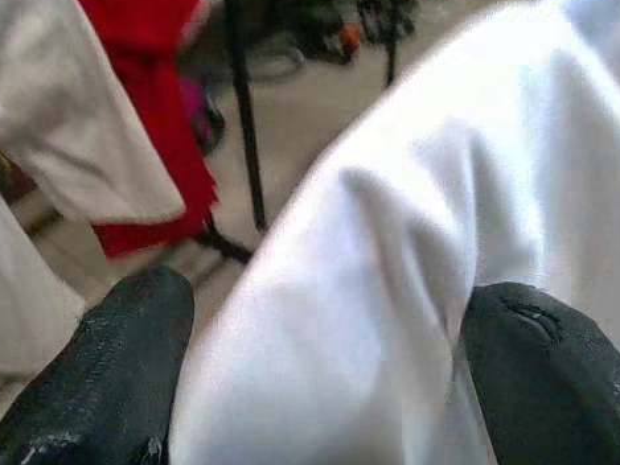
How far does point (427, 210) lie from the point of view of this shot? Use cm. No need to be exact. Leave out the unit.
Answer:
9
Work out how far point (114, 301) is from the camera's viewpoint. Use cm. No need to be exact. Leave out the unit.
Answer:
8
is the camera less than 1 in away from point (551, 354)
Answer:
no
